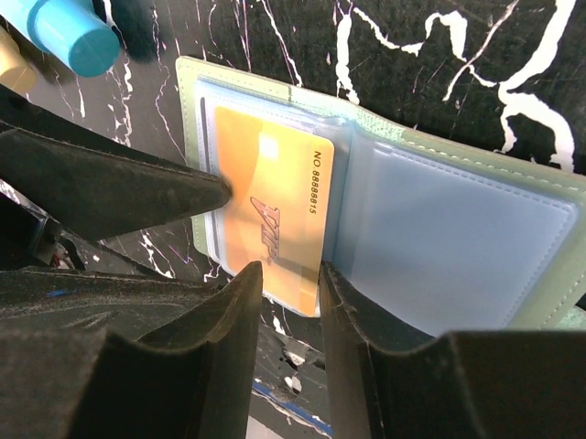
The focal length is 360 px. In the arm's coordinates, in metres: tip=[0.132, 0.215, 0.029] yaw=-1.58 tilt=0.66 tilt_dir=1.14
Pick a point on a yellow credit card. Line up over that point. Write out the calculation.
Yellow credit card: at (276, 165)
Where the gripper would land: (298, 262)
Error right in the image ~ -0.011 m
Error up in the image ~ 0.042 m
Image right, in the arm's axes = (cos(yaw), sin(yaw)) = (cos(-1.58), sin(-1.58)) = (-0.009, -1.000)
Image up, in the arm's axes = (-sin(yaw), cos(yaw)) = (1.000, -0.009)
Move = error right * image right + error up * image up = -0.011 * (-0.009, -1.000) + 0.042 * (1.000, -0.009) = (0.042, 0.011) m
New position = tip + move = (0.132, 0.215) + (0.042, 0.011) = (0.174, 0.226) m
Distance to move = sqrt(0.042**2 + 0.011**2) = 0.043 m
Lined up already (within 0.02 m)? 0.043 >= 0.02, so no
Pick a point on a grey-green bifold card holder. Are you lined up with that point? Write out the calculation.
Grey-green bifold card holder: at (461, 237)
Where the gripper would land: (298, 262)
Error right in the image ~ 0.057 m
Error up in the image ~ 0.038 m
Image right, in the arm's axes = (cos(yaw), sin(yaw)) = (cos(-1.58), sin(-1.58)) = (-0.009, -1.000)
Image up, in the arm's axes = (-sin(yaw), cos(yaw)) = (1.000, -0.009)
Move = error right * image right + error up * image up = 0.057 * (-0.009, -1.000) + 0.038 * (1.000, -0.009) = (0.037, -0.057) m
New position = tip + move = (0.132, 0.215) + (0.037, -0.057) = (0.169, 0.158) m
Distance to move = sqrt(0.037**2 + (-0.057)**2) = 0.068 m
Lined up (within 0.02 m)? 0.068 >= 0.02, so no
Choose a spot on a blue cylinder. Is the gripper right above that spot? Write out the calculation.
Blue cylinder: at (64, 27)
Where the gripper would land: (298, 262)
Error right in the image ~ -0.106 m
Error up in the image ~ 0.083 m
Image right, in the arm's axes = (cos(yaw), sin(yaw)) = (cos(-1.58), sin(-1.58)) = (-0.009, -1.000)
Image up, in the arm's axes = (-sin(yaw), cos(yaw)) = (1.000, -0.009)
Move = error right * image right + error up * image up = -0.106 * (-0.009, -1.000) + 0.083 * (1.000, -0.009) = (0.084, 0.105) m
New position = tip + move = (0.132, 0.215) + (0.084, 0.105) = (0.216, 0.320) m
Distance to move = sqrt(0.084**2 + 0.105**2) = 0.134 m
Lined up (within 0.02 m)? 0.134 >= 0.02, so no
